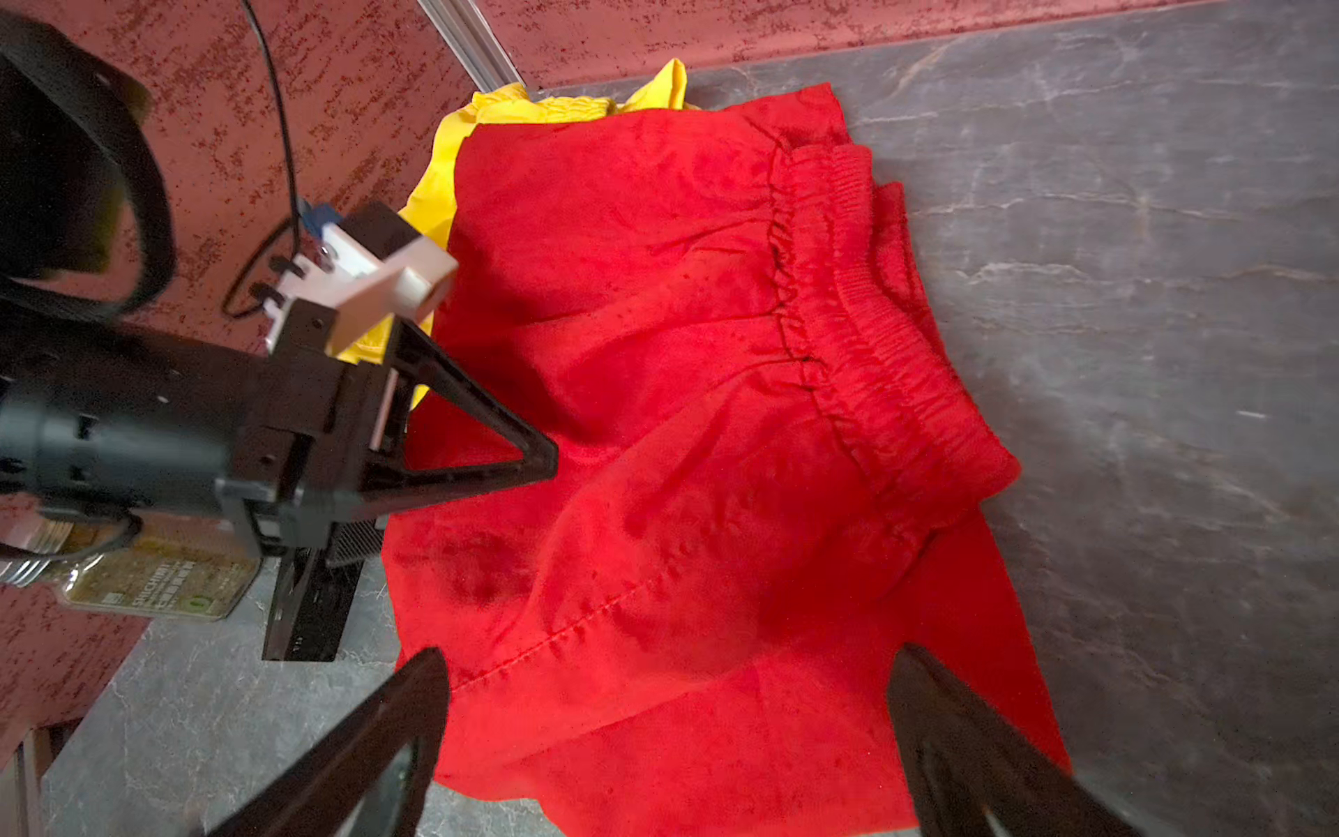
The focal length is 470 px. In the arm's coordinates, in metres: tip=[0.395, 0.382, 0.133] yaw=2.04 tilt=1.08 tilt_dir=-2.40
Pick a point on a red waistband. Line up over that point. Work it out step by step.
Red waistband: pixel (870, 326)
Going straight down, the gripper lands at: (778, 691)
Offset right in the picture ≈ 0.062 m
Offset up in the picture ≈ 0.131 m
Picture right, in the arm's axes = (cos(yaw), sin(yaw)) = (cos(2.04), sin(2.04)) = (-0.452, 0.892)
Picture up, in the arm's axes = (-sin(yaw), cos(yaw)) = (-0.892, -0.452)
Move = offset right × picture right + offset up × picture up = 0.062 × (-0.452, 0.892) + 0.131 × (-0.892, -0.452) = (-0.145, -0.004) m
Target = tip + move = (0.395, 0.382) + (-0.145, -0.004) = (0.250, 0.378) m
Distance to move = √((-0.145)² + (-0.004)²) = 0.145 m
Lined up already (within 0.02 m)? 0.145 ≥ 0.02, so no
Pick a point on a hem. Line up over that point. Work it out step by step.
Hem: pixel (580, 636)
Going straight down, the gripper lands at: (778, 691)
Offset right in the picture ≈ -0.071 m
Offset up in the picture ≈ 0.019 m
Picture right, in the arm's axes = (cos(yaw), sin(yaw)) = (cos(2.04), sin(2.04)) = (-0.452, 0.892)
Picture up, in the arm's axes = (-sin(yaw), cos(yaw)) = (-0.892, -0.452)
Move = offset right × picture right + offset up × picture up = -0.071 × (-0.452, 0.892) + 0.019 × (-0.892, -0.452) = (0.015, -0.072) m
Target = tip + move = (0.395, 0.382) + (0.015, -0.072) = (0.410, 0.310) m
Distance to move = √(0.015² + (-0.072)²) = 0.074 m
Lined up already (within 0.02 m)? 0.074 ≥ 0.02, so no
